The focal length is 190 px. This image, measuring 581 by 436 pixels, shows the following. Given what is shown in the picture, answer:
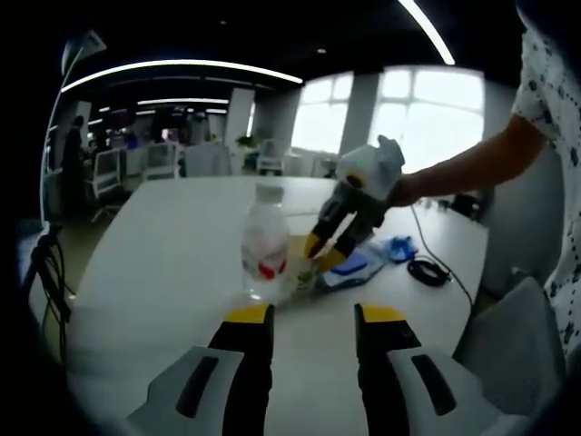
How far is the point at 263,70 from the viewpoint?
10.021 feet

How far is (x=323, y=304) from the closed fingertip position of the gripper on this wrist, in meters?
0.19

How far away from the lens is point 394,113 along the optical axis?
2338mm

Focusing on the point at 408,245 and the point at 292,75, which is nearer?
the point at 408,245

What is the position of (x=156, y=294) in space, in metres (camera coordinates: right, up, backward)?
(-0.240, -0.111, -0.217)

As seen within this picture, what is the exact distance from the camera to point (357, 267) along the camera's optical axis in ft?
1.28

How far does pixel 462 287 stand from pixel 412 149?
8.001 feet

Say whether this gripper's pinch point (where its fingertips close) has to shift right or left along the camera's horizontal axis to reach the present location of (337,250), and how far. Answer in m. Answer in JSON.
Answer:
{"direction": "right", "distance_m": 0.041}

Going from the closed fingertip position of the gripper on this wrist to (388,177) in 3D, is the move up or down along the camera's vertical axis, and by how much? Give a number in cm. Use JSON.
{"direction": "up", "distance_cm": 10.7}

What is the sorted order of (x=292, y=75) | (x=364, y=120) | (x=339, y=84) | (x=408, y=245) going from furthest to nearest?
(x=292, y=75), (x=339, y=84), (x=364, y=120), (x=408, y=245)

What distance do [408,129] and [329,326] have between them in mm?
2817

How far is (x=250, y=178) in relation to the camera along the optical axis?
1.04 meters

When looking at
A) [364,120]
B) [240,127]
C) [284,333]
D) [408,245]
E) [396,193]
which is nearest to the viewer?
[284,333]

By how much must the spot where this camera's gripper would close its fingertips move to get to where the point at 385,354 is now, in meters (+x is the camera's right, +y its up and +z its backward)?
(0.032, 0.000, 0.067)

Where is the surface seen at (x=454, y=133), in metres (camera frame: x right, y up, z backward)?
(1.823, 1.140, -1.700)

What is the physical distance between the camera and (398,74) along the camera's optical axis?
2076mm

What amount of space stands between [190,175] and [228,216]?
945 mm

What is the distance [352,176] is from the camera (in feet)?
0.73

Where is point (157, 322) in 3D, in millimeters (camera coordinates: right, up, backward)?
(-207, -134, -176)

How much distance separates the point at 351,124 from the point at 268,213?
336.0 centimetres

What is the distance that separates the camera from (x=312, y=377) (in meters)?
0.17

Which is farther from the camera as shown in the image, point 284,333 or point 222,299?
point 222,299

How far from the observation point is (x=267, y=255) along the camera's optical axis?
0.22m

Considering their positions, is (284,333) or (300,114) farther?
(300,114)

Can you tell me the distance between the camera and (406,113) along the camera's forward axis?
2.19 m

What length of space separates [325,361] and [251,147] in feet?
12.52

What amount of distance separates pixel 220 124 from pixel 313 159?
12.124 feet
